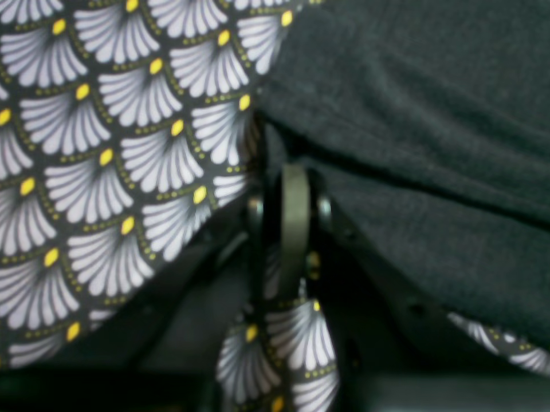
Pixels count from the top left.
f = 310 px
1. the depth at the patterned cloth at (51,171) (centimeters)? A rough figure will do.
11 centimeters
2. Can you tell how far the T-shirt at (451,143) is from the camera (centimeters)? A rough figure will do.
13 centimeters
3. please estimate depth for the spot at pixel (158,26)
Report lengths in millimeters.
122 millimeters
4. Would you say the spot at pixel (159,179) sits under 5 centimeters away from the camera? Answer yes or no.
no
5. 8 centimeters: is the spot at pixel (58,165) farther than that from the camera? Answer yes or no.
yes
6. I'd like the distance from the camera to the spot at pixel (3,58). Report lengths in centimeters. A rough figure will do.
12 centimeters
